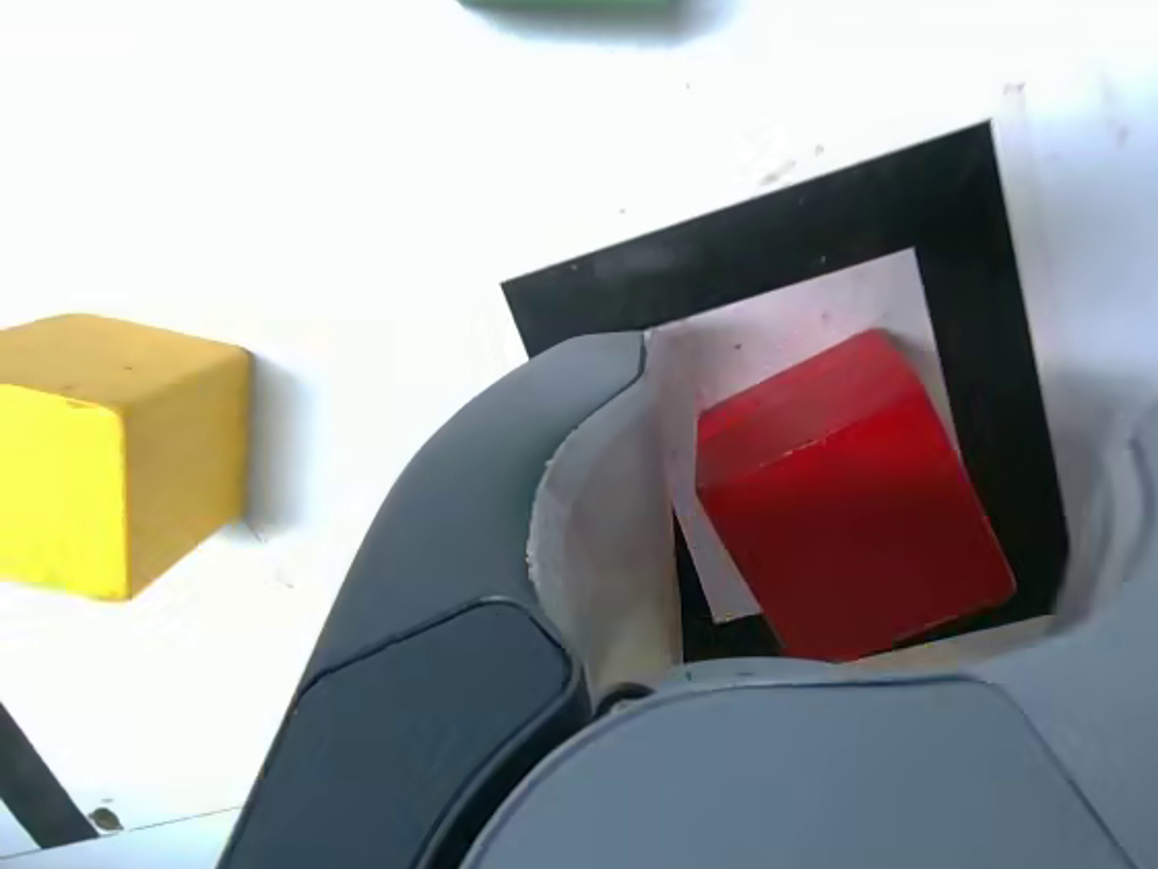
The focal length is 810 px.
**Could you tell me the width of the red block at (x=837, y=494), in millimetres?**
Around 38 millimetres, I'd say.

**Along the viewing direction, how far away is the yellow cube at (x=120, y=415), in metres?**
0.135 metres from the camera.

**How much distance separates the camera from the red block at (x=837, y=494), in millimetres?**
Close to 126 millimetres.

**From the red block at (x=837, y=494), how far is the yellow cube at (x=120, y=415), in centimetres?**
Approximately 12.0 centimetres.

